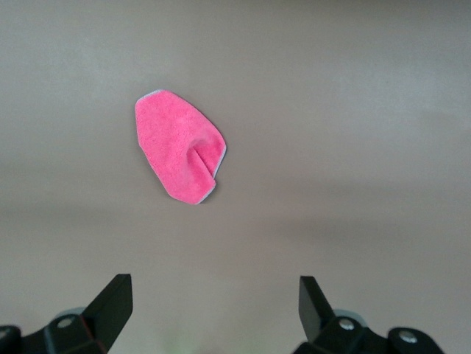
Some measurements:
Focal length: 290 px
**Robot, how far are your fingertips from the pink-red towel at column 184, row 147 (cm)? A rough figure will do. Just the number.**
40

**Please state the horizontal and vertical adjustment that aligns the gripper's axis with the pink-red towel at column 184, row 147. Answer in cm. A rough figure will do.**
left 8, then up 7

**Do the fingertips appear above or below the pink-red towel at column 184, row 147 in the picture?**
below

